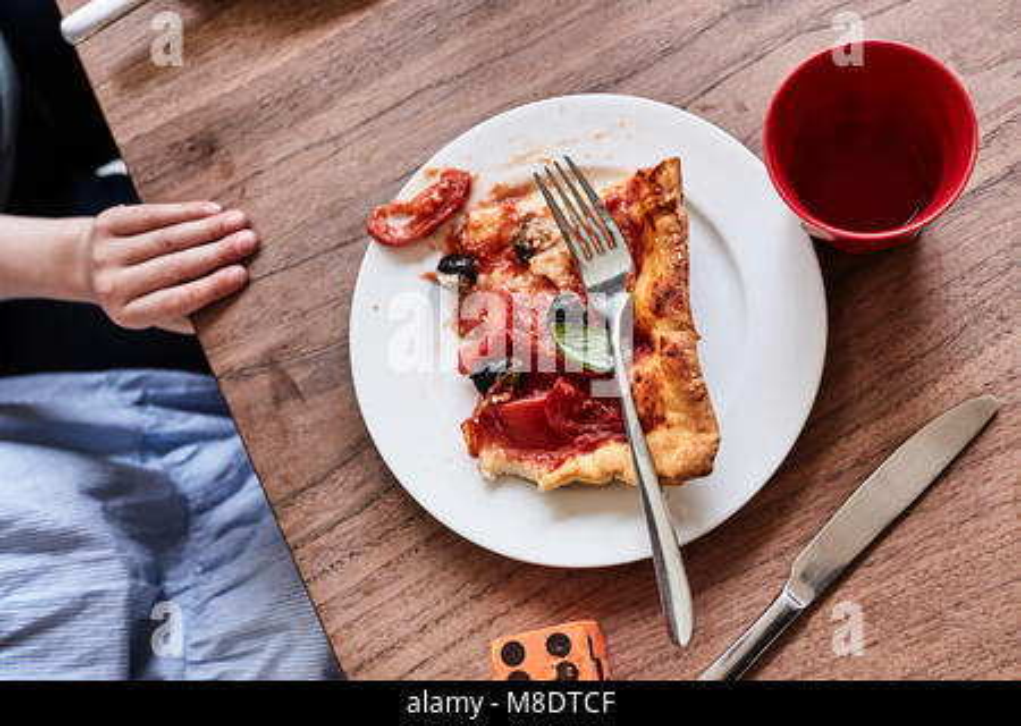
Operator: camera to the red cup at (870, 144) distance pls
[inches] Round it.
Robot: 20 inches, roughly.
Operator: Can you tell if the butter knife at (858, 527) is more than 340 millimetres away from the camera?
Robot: yes
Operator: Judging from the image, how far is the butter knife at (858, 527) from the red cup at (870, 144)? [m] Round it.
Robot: It comes to 0.15 metres.
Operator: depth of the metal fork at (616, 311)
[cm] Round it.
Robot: 53 centimetres from the camera.
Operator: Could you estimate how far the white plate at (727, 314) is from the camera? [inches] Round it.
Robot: I'd estimate 21 inches.
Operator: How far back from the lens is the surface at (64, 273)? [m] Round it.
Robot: Approximately 0.63 metres.
